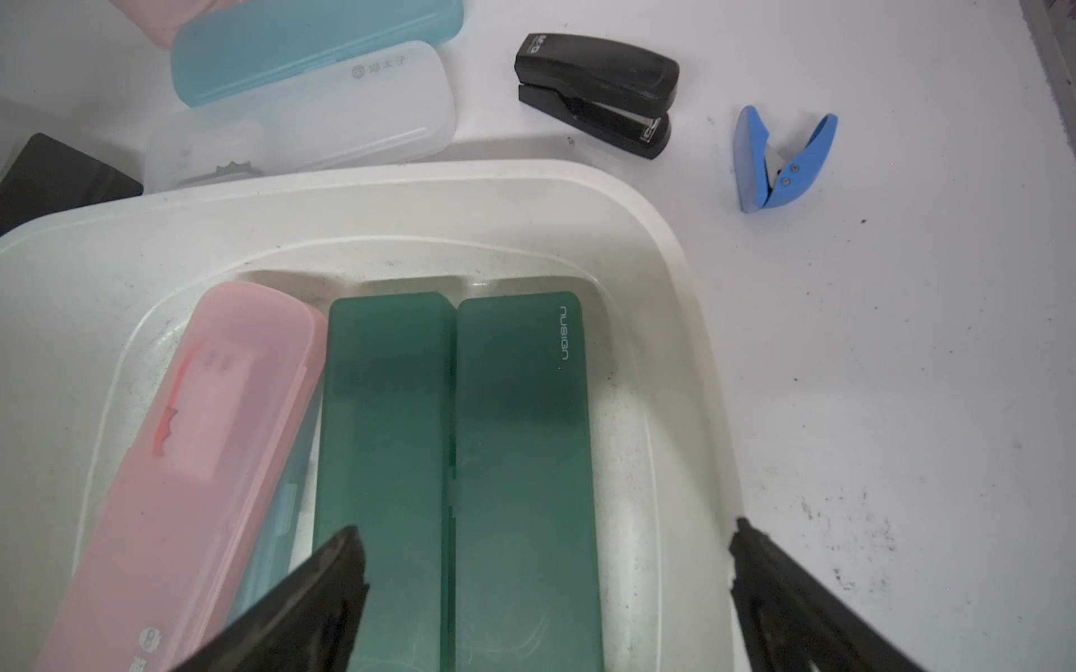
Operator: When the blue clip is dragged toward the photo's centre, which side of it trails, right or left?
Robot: right
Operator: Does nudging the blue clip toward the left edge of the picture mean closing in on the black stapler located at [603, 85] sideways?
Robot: yes
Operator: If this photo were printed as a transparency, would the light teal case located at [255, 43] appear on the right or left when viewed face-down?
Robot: right
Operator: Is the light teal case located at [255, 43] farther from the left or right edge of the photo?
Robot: right
